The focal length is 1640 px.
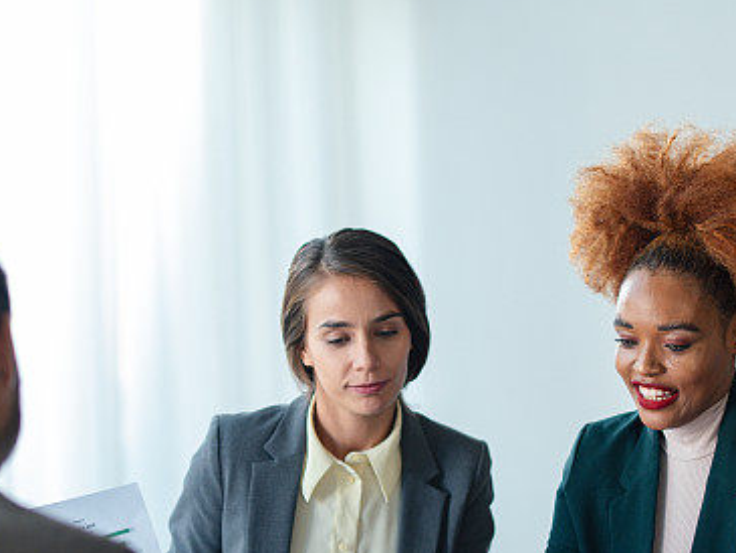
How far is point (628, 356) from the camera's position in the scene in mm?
2549

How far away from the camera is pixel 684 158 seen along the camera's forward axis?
263 cm

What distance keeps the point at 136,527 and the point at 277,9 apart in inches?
124

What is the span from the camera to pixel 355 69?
5.49 m

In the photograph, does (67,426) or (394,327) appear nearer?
(394,327)

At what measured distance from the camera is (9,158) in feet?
14.0

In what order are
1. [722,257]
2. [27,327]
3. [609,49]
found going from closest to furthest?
[722,257] → [27,327] → [609,49]

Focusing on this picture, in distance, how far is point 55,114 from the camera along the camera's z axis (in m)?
4.43

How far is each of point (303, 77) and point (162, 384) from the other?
1177mm

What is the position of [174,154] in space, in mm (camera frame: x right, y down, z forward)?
(-574, -361, 4917)

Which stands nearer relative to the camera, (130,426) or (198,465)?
(198,465)

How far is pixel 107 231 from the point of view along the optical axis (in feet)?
15.1

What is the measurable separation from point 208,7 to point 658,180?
2.70 metres

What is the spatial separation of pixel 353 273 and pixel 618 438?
0.55 metres

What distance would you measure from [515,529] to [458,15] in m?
1.70

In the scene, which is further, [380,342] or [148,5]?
[148,5]

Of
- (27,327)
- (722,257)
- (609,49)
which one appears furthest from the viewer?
(609,49)

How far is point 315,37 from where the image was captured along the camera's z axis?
212 inches

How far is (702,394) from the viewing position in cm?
251

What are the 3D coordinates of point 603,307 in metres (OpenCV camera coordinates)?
(0.76, 0.10, 5.27)

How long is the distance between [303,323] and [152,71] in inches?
82.3

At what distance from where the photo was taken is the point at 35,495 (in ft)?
14.1

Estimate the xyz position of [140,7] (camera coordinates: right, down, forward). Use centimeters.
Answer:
(-66, -78, 480)
